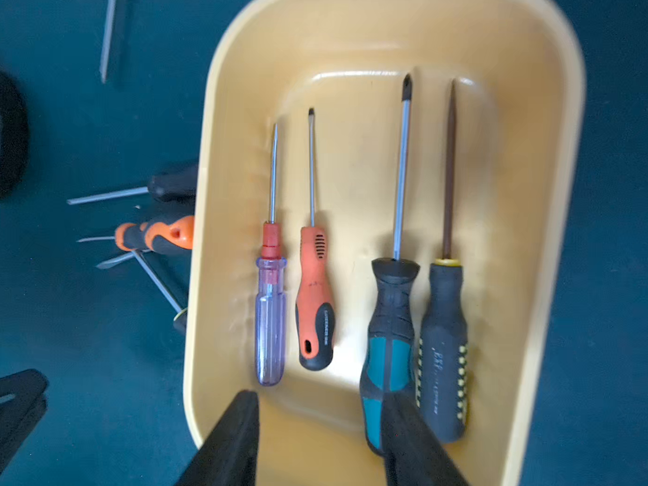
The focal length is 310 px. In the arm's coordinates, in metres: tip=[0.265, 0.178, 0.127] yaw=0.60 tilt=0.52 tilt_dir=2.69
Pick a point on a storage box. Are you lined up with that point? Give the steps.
Storage box: at (324, 45)
Going straight down, the gripper lands at: (364, 312)
Offset right in the picture ≈ -0.021 m
Offset up in the picture ≈ 0.155 m
Picture right, in the arm's axes = (cos(yaw), sin(yaw)) = (cos(0.60), sin(0.60)) = (0.825, 0.565)
Picture up, in the arm's axes = (-sin(yaw), cos(yaw)) = (-0.565, 0.825)
Move = offset right × picture right + offset up × picture up = -0.021 × (0.825, 0.565) + 0.155 × (-0.565, 0.825) = (-0.105, 0.116) m
New position = tip + move = (0.265, 0.178) + (-0.105, 0.116) = (0.160, 0.294) m
Distance to move = √((-0.105)² + 0.116²) = 0.156 m
Lined up (within 0.02 m)? 0.156 ≥ 0.02, so no
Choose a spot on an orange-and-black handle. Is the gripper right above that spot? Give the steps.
Orange-and-black handle: at (314, 305)
Going straight down, the gripper lands at: (364, 312)
Offset right in the picture ≈ -0.028 m
Offset up in the picture ≈ 0.007 m
Picture right, in the arm's axes = (cos(yaw), sin(yaw)) = (cos(0.60), sin(0.60)) = (0.825, 0.565)
Picture up, in the arm's axes = (-sin(yaw), cos(yaw)) = (-0.565, 0.825)
Move = offset right × picture right + offset up × picture up = -0.028 × (0.825, 0.565) + 0.007 × (-0.565, 0.825) = (-0.027, -0.010) m
New position = tip + move = (0.265, 0.178) + (-0.027, -0.010) = (0.238, 0.168) m
Distance to move = √((-0.027)² + (-0.010)²) = 0.029 m
Lined up (within 0.02 m)? 0.029 ≥ 0.02, so no
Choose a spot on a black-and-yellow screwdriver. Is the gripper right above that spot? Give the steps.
Black-and-yellow screwdriver: at (445, 335)
Going straight down, the gripper lands at: (364, 312)
Offset right in the picture ≈ 0.049 m
Offset up in the picture ≈ -0.003 m
Picture right, in the arm's axes = (cos(yaw), sin(yaw)) = (cos(0.60), sin(0.60)) = (0.825, 0.565)
Picture up, in the arm's axes = (-sin(yaw), cos(yaw)) = (-0.565, 0.825)
Move = offset right × picture right + offset up × picture up = 0.049 × (0.825, 0.565) + (-0.003) × (-0.565, 0.825) = (0.042, 0.025) m
New position = tip + move = (0.265, 0.178) + (0.042, 0.025) = (0.307, 0.203) m
Distance to move = √(0.042² + 0.025²) = 0.049 m
Lined up (within 0.02 m)? 0.049 ≥ 0.02, so no
